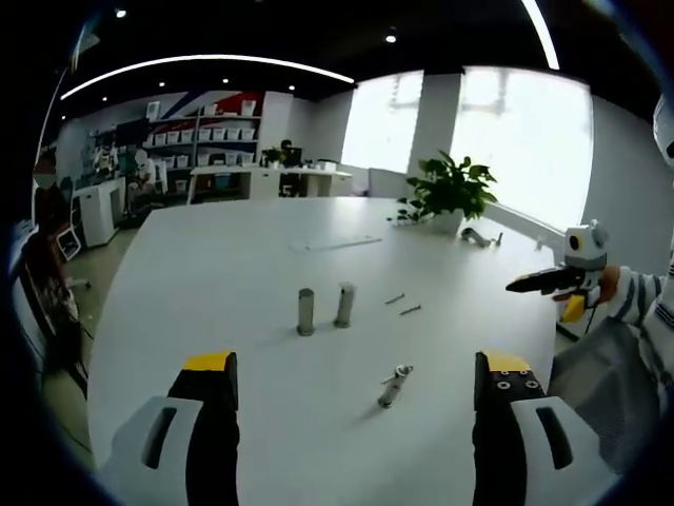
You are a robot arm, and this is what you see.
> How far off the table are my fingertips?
About 5.0 inches
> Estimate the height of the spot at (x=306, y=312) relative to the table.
About 1.6 inches
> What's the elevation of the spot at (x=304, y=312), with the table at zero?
About 1.6 inches
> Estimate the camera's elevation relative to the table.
About 8.9 inches
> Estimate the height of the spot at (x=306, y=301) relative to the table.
About 2.2 inches
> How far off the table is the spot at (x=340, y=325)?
About 0.0 inches
